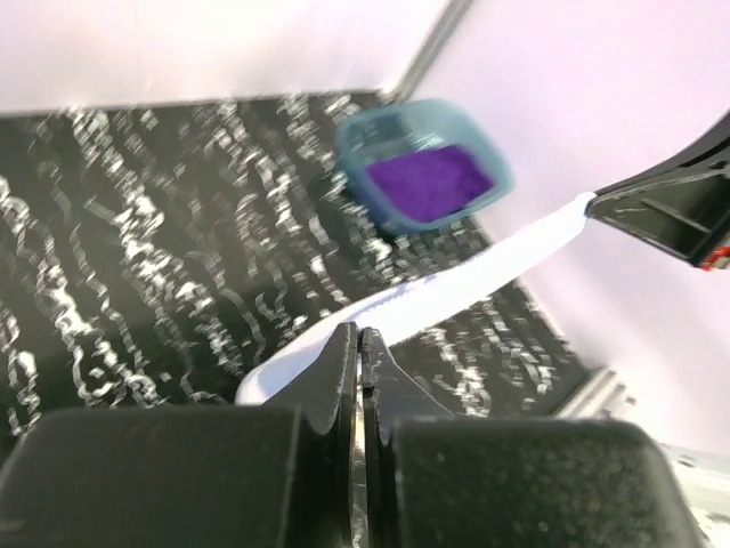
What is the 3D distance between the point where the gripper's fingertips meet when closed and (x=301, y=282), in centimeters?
50.8

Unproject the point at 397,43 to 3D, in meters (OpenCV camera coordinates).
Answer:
(0.062, -0.471, 0.889)

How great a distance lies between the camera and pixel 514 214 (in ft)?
3.03

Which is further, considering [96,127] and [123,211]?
[96,127]

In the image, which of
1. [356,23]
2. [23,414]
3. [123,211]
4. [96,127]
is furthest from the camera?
[356,23]

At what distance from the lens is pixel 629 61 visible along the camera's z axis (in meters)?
0.70

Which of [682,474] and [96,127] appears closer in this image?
[682,474]

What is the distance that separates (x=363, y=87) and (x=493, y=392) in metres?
0.68

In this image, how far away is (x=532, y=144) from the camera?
853 millimetres

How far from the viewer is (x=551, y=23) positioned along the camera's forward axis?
0.76 m

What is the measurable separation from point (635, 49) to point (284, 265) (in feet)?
2.09

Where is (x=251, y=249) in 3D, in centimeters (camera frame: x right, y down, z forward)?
(-16.5, -4.1, 63.7)

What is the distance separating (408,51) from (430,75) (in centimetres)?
6.9

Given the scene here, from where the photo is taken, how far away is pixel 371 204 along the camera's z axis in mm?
751

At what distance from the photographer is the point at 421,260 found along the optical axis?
2.555 ft

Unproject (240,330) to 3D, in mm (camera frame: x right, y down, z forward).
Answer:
(-163, 67, 572)

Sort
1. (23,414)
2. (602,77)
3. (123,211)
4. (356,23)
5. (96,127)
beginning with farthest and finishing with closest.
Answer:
(356,23) → (602,77) → (96,127) → (123,211) → (23,414)

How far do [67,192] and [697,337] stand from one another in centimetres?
98.3

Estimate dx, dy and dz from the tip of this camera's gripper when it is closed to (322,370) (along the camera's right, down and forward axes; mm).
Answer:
(-8, 1, -50)

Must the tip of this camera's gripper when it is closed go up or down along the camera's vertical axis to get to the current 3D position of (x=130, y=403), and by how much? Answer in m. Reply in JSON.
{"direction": "down", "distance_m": 0.116}

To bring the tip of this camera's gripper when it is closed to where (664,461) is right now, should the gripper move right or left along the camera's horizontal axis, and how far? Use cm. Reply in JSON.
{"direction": "right", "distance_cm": 2.4}

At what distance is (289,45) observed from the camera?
74.1 cm

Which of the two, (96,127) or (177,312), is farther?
(96,127)

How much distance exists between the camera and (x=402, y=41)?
35.12 inches

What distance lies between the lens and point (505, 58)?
2.736 feet

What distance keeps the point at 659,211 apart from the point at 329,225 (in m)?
0.50

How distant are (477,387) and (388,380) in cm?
64.5
